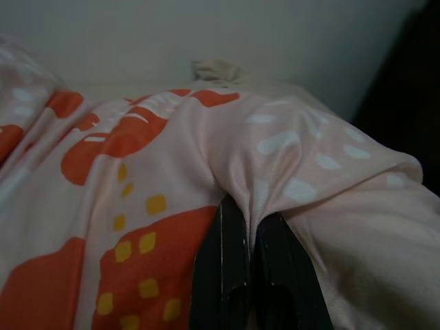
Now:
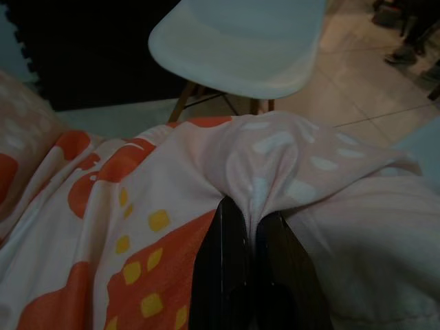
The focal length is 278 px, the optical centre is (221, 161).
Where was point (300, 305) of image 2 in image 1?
on the gripper
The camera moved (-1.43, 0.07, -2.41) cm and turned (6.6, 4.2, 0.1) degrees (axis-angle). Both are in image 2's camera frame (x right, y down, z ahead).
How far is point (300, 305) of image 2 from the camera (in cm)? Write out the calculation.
Same point in image 1: it moves with the camera, so can't triangulate
Depth by eye ≈ 6.3 cm
